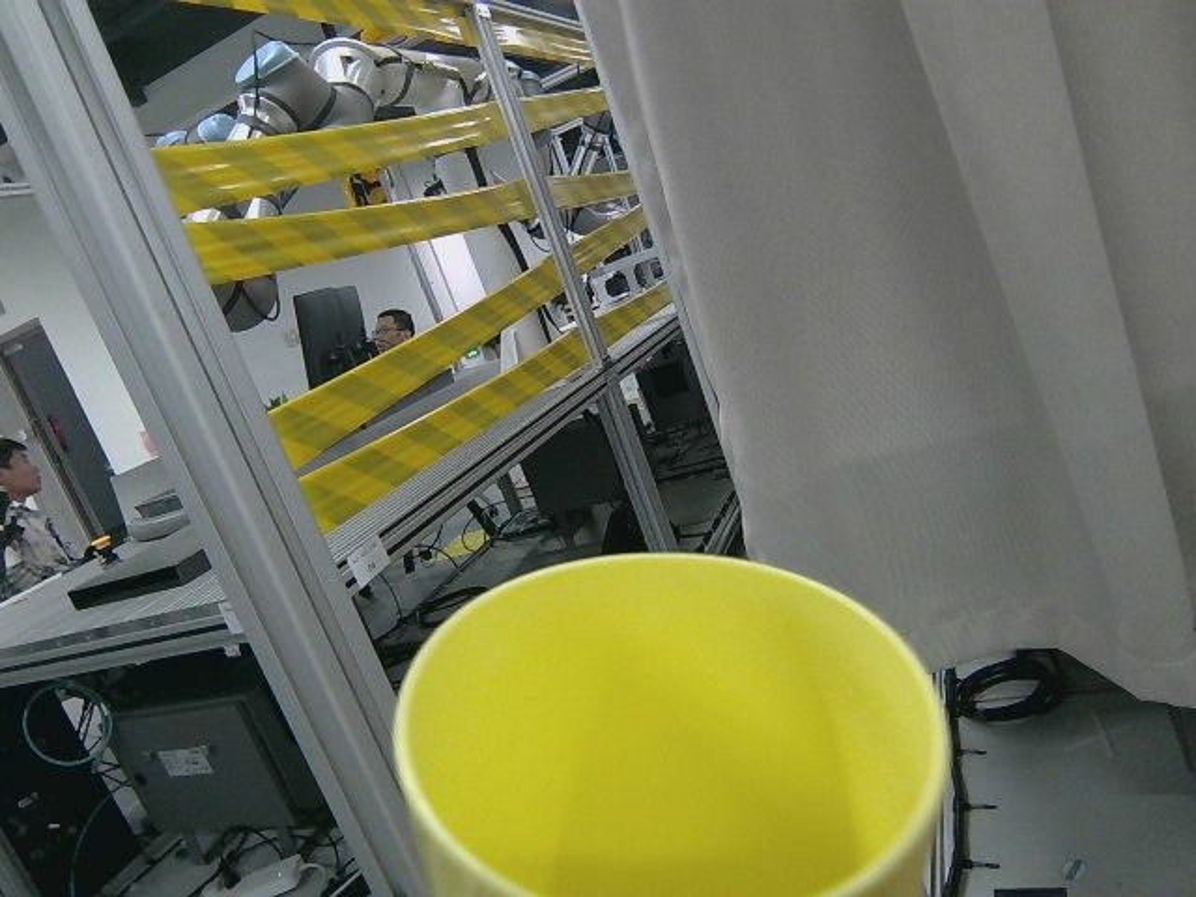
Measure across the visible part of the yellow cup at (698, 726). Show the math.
Actual span ≈ 7.1 cm
Edges: (397, 726), (944, 726)
Span in pixels = 944 - 397 = 547 px
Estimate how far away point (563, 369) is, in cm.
207.4
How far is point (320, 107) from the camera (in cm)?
165.1
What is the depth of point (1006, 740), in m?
1.50
